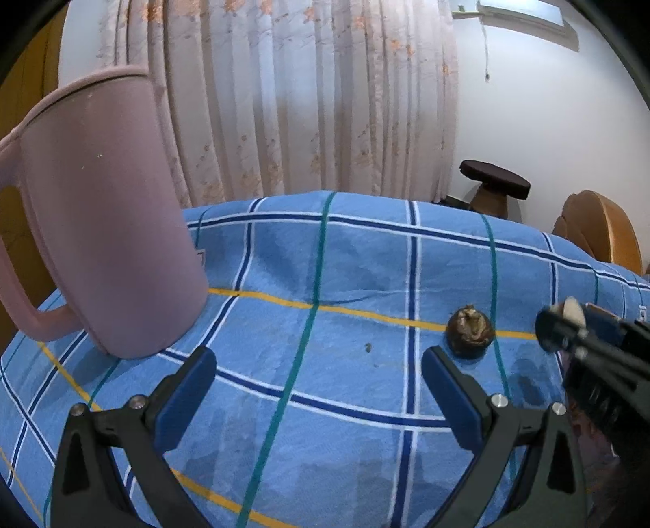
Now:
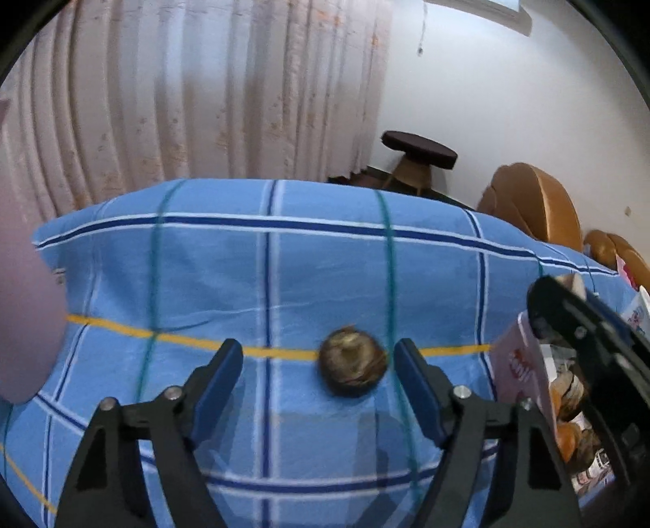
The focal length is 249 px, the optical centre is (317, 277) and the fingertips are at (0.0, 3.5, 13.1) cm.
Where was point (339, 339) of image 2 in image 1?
[465, 312]
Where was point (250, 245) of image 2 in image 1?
[404, 244]
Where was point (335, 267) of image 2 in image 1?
[459, 266]
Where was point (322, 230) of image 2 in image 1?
[449, 239]
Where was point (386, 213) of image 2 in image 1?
[490, 230]
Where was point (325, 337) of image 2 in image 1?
[453, 312]
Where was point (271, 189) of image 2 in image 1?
[410, 206]
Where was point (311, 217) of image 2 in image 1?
[441, 229]
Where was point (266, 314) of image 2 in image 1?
[410, 295]
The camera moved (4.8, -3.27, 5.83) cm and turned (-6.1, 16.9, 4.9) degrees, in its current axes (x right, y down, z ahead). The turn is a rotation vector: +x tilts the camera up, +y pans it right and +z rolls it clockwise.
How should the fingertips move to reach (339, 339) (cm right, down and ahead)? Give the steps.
Match in image 1: (465, 312)
Lens distortion: noticeable, but triangulation still works here
Without the rotation = (465, 312) rotated by (6.1, -16.9, -4.9) degrees = (379, 274)
Parallax in y = 274 - 339 = -65 px
Pixels from centre = 274 - 277 = -3 px
Depth = (focal length * move down - pixels from centre * move ahead) / parallax = (249 * (-3.27) - (-3) * 5.83) / (-65) = (-814.23 - (-17.49)) / (-65) = -796.74 / (-65) = 12.3 cm
Right of the camera = (x - centre x) * depth / focal length = (339 - 317) * 12.3 / 249 = 1.1 cm
Down from the camera = (y - centre y) * depth / focal length = (339 - 277) * 12.3 / 249 = 3.1 cm
From the fingertips = (right, down, depth) - fingertips = (1.1, 3.1, 12.3) - (0.0, 3.5, 13.1) = (1.1, -0.4, -0.8) cm
Between the fingers? yes
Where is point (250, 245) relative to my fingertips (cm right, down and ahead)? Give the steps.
Match in image 1: (404, 244)
Lens distortion: too large to triangulate
Depth ~ 14.6 cm
Right of the camera = (x - centre x) * depth / focal length = (250 - 317) * 14.6 / 249 = -3.9 cm
Down from the camera = (y - centre y) * depth / focal length = (245 - 277) * 14.6 / 249 = -1.9 cm
From the fingertips = (right, down, depth) - fingertips = (-3.9, -1.9, 14.6) - (0.0, 3.5, 13.1) = (-3.9, -5.4, 1.5) cm
Between the fingers? no
